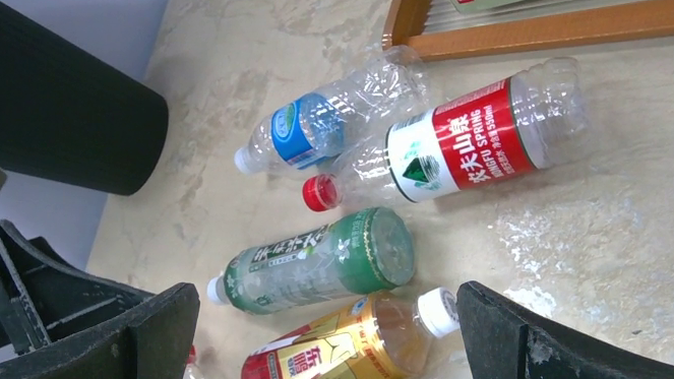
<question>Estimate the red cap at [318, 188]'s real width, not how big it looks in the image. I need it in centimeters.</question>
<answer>2.9</answer>
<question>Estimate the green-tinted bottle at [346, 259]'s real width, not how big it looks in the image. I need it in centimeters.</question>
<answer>5.7</answer>
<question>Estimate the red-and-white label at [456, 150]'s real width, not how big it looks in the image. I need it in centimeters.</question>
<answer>5.8</answer>
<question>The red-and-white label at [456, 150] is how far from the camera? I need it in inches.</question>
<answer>11.2</answer>
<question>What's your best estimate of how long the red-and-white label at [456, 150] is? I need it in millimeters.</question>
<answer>87</answer>
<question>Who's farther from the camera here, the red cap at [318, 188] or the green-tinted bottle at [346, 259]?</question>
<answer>red cap</answer>
